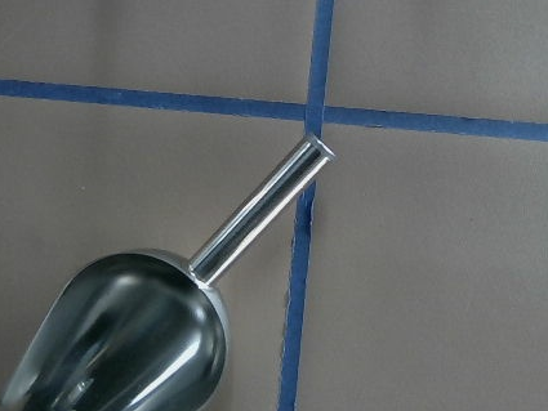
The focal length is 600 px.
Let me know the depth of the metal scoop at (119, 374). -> 32.6 centimeters.
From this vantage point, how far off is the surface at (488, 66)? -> 34.7 centimeters.
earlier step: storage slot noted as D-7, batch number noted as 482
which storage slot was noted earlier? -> the storage slot noted was D-7.
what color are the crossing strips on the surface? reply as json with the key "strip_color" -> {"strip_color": "blue"}
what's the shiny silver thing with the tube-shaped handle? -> a metal scoop
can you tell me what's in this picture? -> a shiny metal scoop is lying on a grayish-brown surface marked with crossing strips of blue tape.
